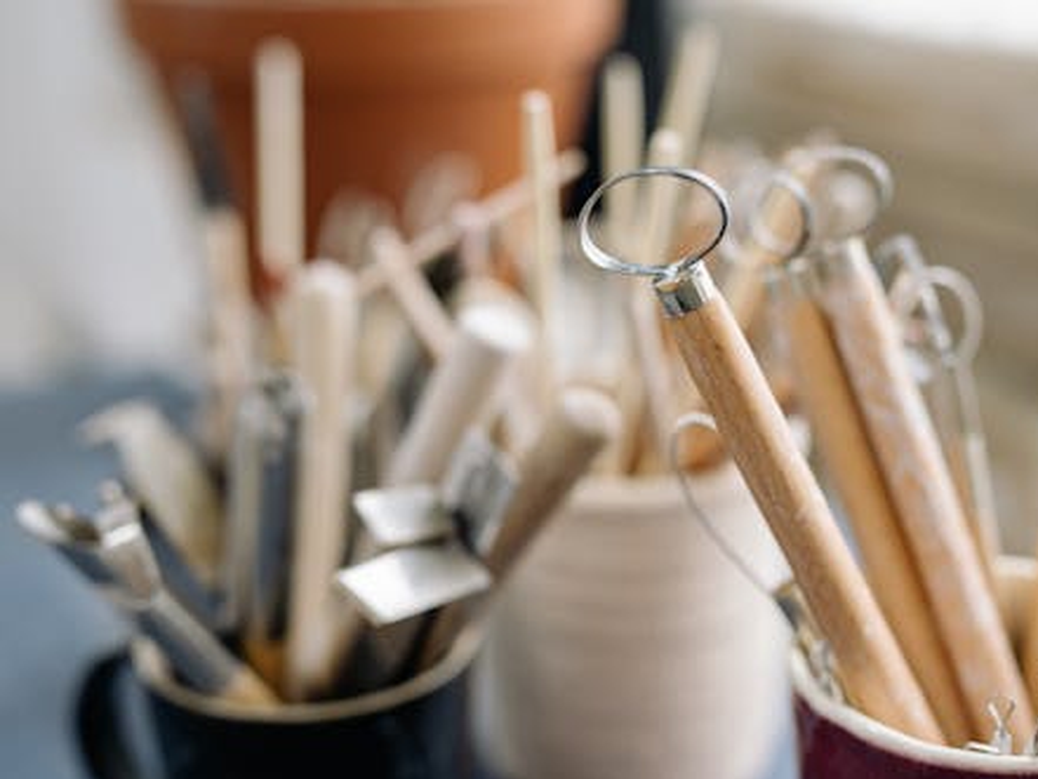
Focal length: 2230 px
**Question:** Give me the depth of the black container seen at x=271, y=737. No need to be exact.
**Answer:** 60 cm

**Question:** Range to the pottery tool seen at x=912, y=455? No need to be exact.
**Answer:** 55 cm

